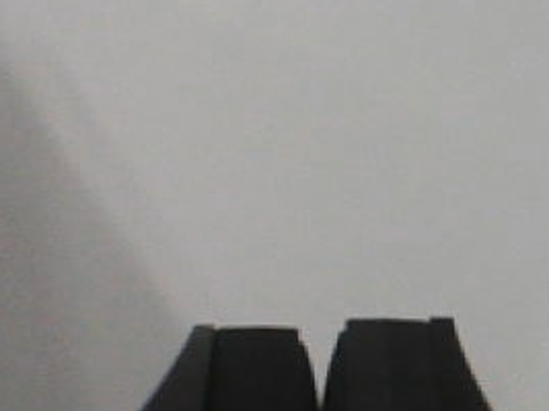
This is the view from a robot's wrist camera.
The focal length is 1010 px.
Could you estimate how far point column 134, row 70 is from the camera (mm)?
About 844 millimetres
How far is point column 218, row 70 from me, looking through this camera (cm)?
About 83.5 centimetres
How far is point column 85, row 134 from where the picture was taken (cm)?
About 85.2 centimetres
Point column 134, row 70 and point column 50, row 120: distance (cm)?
About 8.2 centimetres
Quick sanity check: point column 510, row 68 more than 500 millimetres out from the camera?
Yes
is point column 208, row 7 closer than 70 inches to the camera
Yes
